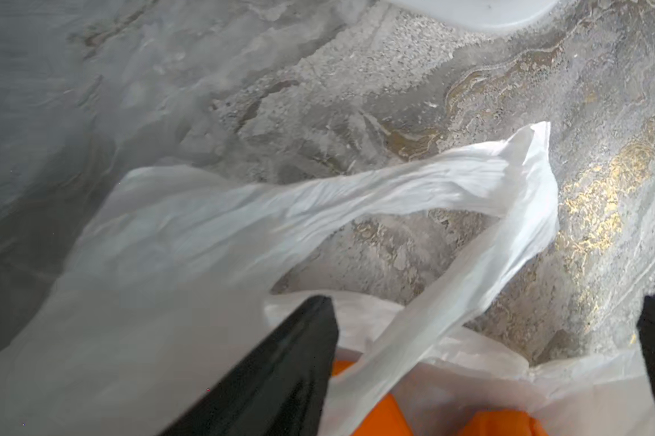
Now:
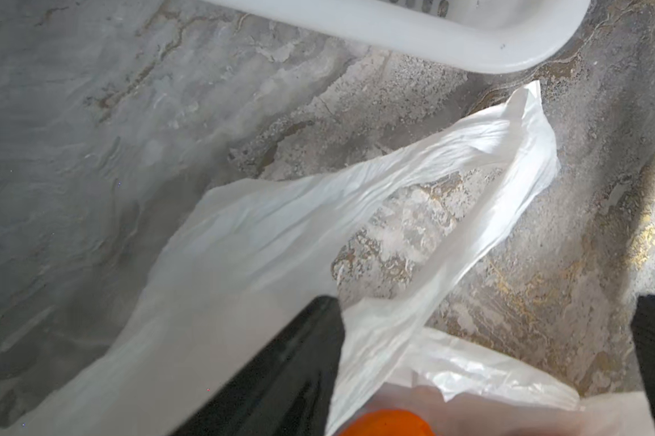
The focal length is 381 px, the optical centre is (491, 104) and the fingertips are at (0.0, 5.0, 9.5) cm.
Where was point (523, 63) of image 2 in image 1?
[506, 25]
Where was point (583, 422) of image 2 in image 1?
[537, 393]
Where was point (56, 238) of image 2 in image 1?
[27, 169]
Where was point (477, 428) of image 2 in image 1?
[430, 393]
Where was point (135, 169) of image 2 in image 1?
[115, 108]
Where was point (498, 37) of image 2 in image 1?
[485, 0]
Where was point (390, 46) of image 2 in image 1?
out of view
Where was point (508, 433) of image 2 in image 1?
[461, 398]
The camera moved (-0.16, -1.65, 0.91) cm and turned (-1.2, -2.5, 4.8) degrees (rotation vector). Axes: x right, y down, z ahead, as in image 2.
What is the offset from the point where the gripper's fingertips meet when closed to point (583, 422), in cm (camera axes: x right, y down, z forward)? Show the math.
In image 1: (537, 393)
Lens distortion: small
Without the rotation = (537, 393) rotated by (1.2, 2.5, -4.8) degrees = (577, 377)
Shift in y = 377 - 422 = -45 px
Pixels from centre = 377 - 104 = 273 px
Depth = (focal length * move down - pixels from centre * move ahead) / shift = (381 * (-1.65) - 273 * 0.91) / (-45) = (-628.65 - 248.43) / (-45) = -877.08 / (-45) = 19.5 cm
Right of the camera: about 4.7 cm
Down from the camera: about 15.3 cm
From the fingertips = (right, down, depth) - fingertips = (4.7, 15.3, 19.5) - (0.0, 5.0, 9.5) = (4.7, 10.3, 10.0) cm
Between the fingers? no
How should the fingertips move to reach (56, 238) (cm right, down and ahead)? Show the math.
In image 1: (27, 169)
Lens distortion: small, but non-square pixels can throw off triangulation
Depth by eye: about 17.6 cm
Right of the camera: about -20.1 cm
Down from the camera: about 5.8 cm
From the fingertips = (right, down, depth) - fingertips = (-20.1, 5.8, 17.6) - (0.0, 5.0, 9.5) = (-20.1, 0.8, 8.1) cm
Between the fingers? no
